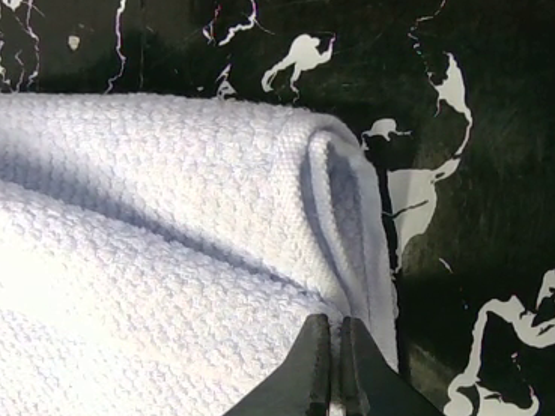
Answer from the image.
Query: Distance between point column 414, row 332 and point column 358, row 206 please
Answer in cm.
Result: Roughly 3.8 cm.
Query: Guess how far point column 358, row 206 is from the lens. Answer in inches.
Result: About 5.8 in.
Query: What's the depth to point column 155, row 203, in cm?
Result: About 15.9 cm from the camera.
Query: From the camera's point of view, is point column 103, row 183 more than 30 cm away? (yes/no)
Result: No
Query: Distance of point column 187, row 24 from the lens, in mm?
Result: Around 178 mm.
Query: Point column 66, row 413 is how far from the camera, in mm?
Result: Somewhere near 177 mm.
